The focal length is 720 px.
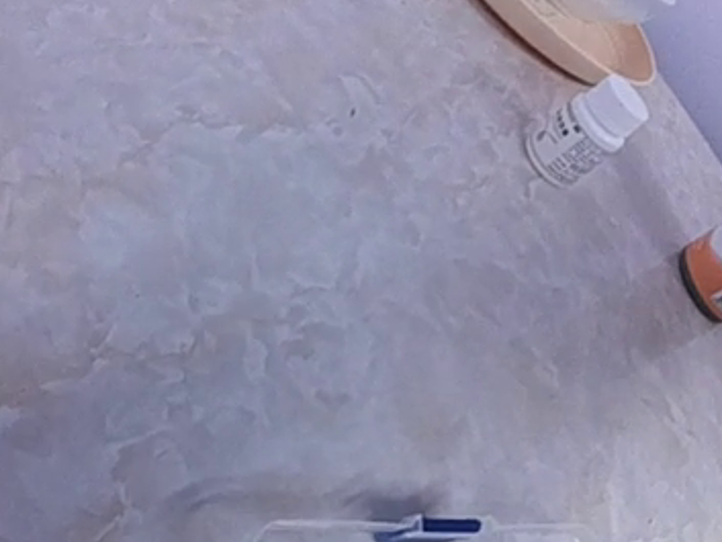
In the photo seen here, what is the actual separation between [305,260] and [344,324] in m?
0.025

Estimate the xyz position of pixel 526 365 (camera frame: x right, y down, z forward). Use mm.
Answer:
(65, 36, 275)

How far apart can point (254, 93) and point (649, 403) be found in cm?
22.1

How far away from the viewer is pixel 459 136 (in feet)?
1.084

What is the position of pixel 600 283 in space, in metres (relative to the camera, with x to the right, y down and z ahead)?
(0.116, 0.005, 0.340)

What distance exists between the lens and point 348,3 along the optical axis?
33.9 centimetres

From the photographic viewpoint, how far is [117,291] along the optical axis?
0.192 meters

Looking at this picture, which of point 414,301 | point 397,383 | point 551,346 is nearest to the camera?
point 397,383

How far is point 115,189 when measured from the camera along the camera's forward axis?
20.9 cm

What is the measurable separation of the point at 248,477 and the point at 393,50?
0.739ft

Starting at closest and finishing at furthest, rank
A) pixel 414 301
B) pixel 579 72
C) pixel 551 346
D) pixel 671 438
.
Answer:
pixel 414 301, pixel 551 346, pixel 671 438, pixel 579 72

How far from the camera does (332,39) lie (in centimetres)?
31.2

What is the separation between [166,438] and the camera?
179mm

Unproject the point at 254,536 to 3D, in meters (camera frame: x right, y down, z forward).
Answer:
(-0.028, 0.069, 0.178)

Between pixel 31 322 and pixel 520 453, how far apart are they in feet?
0.556

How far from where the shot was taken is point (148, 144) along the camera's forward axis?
0.224 m

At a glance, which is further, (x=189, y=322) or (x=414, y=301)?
(x=414, y=301)

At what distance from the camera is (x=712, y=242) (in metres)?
0.387

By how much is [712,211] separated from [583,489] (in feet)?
1.040

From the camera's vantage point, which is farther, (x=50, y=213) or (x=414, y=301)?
(x=414, y=301)

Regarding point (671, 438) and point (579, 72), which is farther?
point (579, 72)

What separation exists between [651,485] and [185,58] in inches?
10.12

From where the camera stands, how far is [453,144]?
0.324 m
